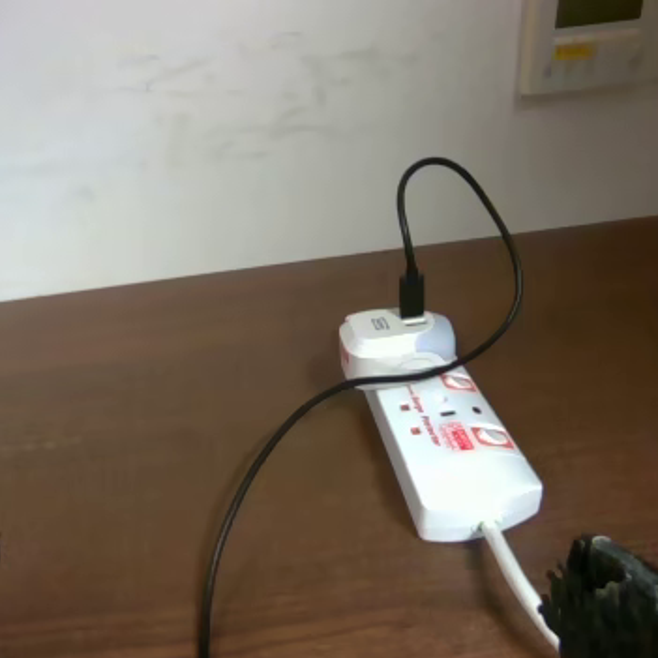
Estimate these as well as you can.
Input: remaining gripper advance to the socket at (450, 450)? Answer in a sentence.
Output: The along-axis distance from the fingertips to the socket at (450, 450) works out to 0.202 metres.
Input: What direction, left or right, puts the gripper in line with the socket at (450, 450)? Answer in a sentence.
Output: The side of the gripper that the socket at (450, 450) is on is the right.
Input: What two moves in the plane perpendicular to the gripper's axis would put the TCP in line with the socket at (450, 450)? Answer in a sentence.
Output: In the tool frame, pointing the fingers straight at the socket at (450, 450) calls for a shift of 0.093 metres to the right and 0.121 metres down.
